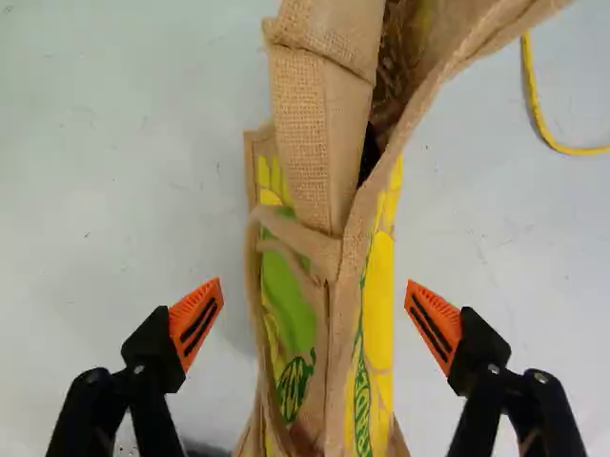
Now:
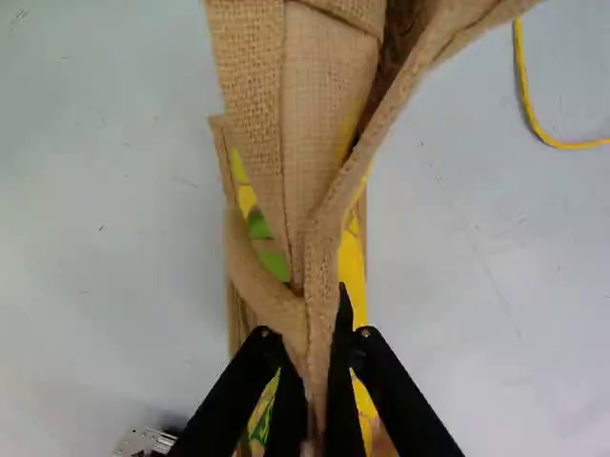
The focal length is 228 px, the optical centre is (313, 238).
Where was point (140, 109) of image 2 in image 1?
[128, 108]
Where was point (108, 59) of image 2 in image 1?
[94, 54]
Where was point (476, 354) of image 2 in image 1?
hidden
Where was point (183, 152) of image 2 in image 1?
[174, 154]
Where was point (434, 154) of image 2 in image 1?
[438, 158]
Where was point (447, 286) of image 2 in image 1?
[450, 294]
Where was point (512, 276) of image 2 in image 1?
[516, 284]
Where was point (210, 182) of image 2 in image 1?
[202, 185]
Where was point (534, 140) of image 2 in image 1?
[540, 144]
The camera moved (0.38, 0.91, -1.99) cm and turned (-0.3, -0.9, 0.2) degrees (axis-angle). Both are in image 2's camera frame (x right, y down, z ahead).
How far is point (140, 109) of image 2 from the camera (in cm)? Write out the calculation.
In image 1: (128, 108)
Lens distortion: small
Without the rotation = (128, 108) rotated by (0.3, 0.9, -0.2) degrees = (133, 109)
Parallax in x = 133 - 140 = -7 px, too small to triangulate
Estimated depth ~ 36.2 cm
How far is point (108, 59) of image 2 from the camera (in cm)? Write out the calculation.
In image 1: (94, 54)
Lens distortion: too large to triangulate
Estimated depth ~ 34.2 cm
